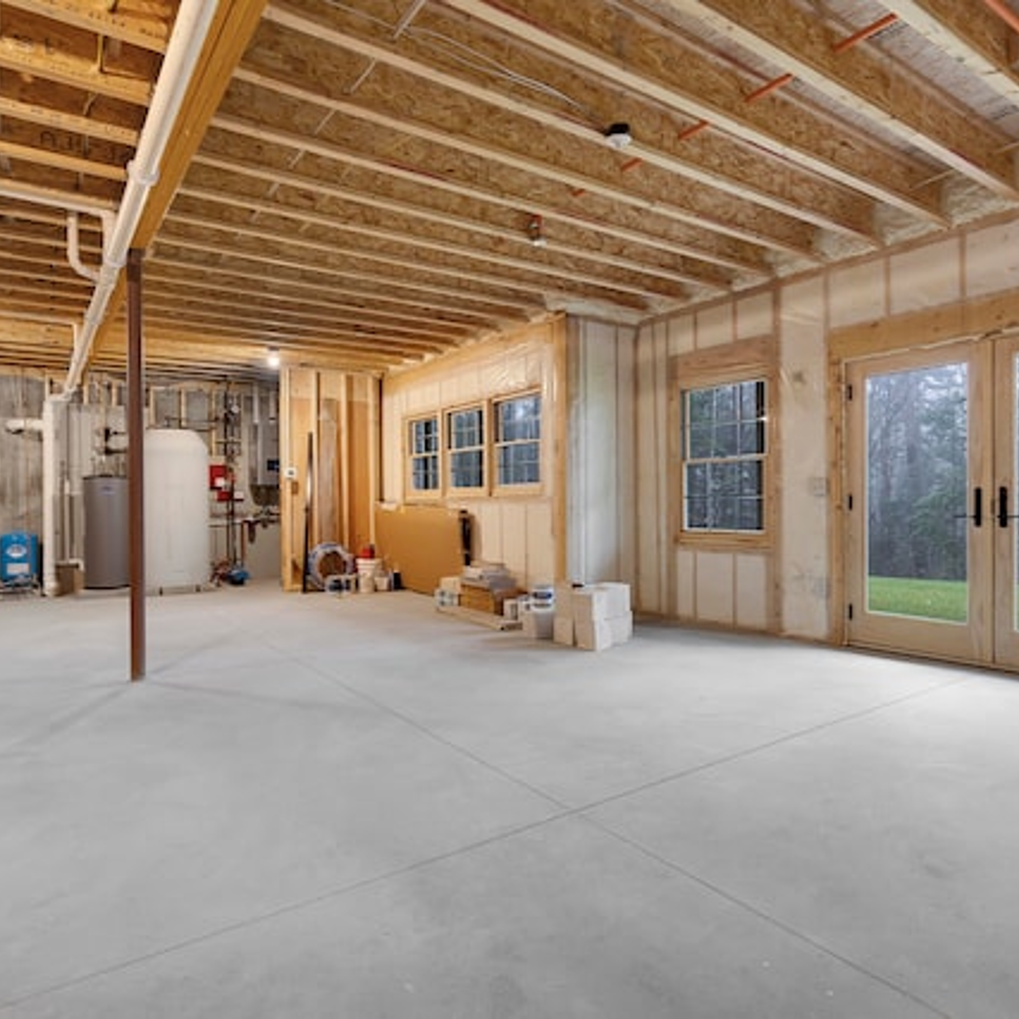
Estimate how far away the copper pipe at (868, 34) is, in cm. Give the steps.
Edges: (834, 50), (896, 16)
Physical size ≈ 30.9 cm
Size in the image = √((896 − 834)² + (50 − 16)²) = 71 px
Focal length ≈ 670 px
Depth = focal length × physical size ÷ size in the image = 670 × 30.9 ÷ 71 = 291.6 cm
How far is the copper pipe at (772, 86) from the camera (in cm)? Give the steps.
Edges: (746, 101), (791, 75)
Physical size ≈ 24.8 cm
Size in the image = √((791 − 746)² + (101 − 75)²) = 52 px
Depth = focal length × physical size ÷ size in the image = 670 × 24.8 ÷ 52 = 319.5 cm
